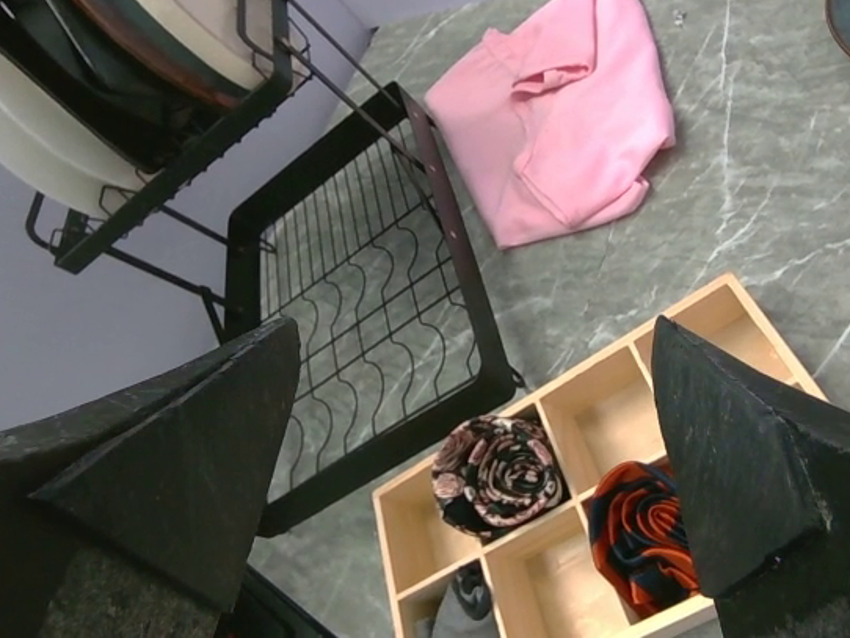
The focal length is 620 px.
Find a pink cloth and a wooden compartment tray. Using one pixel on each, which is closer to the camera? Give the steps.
Pink cloth: at (552, 113), depth ≈ 59.1 cm
Wooden compartment tray: at (595, 411), depth ≈ 45.1 cm
Comparison: 45.1 < 59.1
Answer: wooden compartment tray
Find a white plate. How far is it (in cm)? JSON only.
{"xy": [22, 121], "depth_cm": 41.7}
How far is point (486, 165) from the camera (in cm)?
63.0
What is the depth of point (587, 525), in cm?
36.3
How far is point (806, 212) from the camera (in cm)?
43.5
